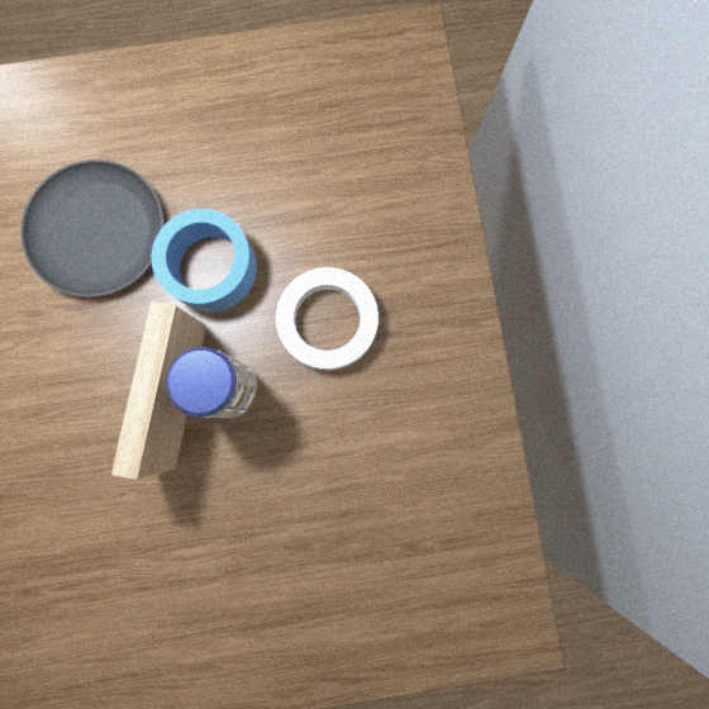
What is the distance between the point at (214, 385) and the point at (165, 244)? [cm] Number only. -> 19
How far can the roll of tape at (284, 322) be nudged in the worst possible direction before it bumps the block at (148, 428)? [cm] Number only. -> 8
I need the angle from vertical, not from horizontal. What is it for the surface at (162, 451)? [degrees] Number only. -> 0
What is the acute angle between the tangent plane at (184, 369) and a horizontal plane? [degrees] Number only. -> 0
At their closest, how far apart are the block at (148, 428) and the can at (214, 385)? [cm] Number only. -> 1
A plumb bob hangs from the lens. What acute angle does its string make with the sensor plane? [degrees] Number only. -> 83
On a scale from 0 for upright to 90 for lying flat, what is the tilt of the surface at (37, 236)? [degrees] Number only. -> 60
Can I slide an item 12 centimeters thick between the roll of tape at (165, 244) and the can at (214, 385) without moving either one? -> nope
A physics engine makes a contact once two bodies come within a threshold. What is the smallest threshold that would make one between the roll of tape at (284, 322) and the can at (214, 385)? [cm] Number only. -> 5
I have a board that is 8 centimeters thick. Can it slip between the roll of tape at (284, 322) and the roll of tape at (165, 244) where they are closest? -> nope
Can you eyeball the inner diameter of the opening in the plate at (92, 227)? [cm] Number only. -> 16
